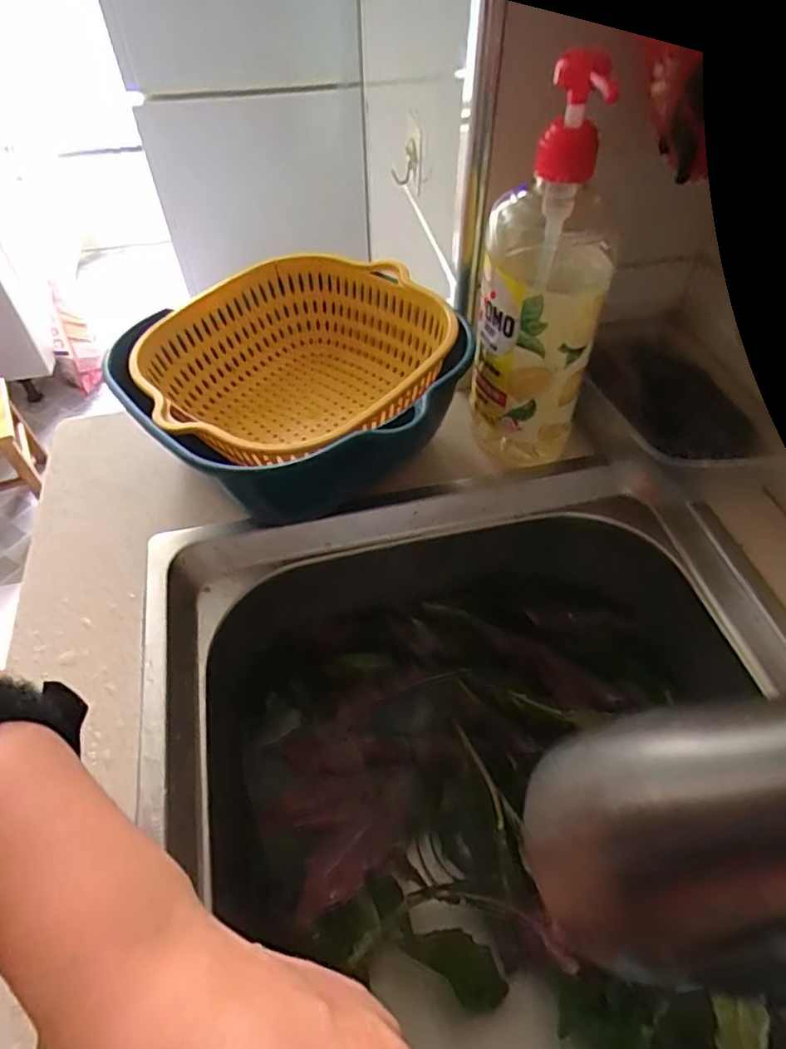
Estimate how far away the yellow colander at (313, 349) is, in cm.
50.8
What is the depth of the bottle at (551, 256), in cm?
42.3
